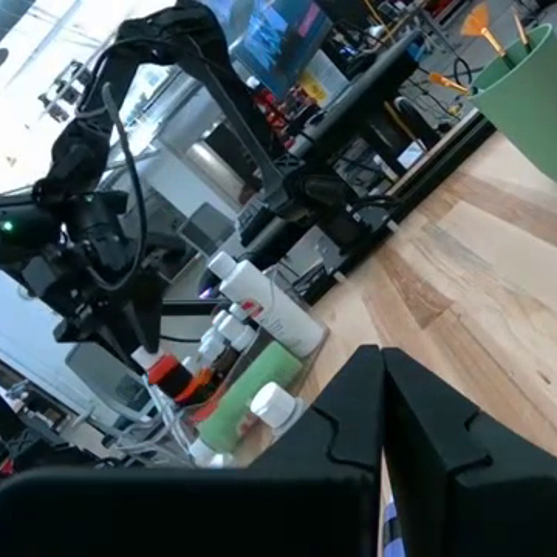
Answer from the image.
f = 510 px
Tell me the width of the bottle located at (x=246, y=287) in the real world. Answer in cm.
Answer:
4.6
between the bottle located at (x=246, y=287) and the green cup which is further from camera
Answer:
bottle
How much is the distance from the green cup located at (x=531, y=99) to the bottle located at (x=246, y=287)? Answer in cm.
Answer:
35.7
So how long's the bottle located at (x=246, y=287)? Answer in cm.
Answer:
16.6
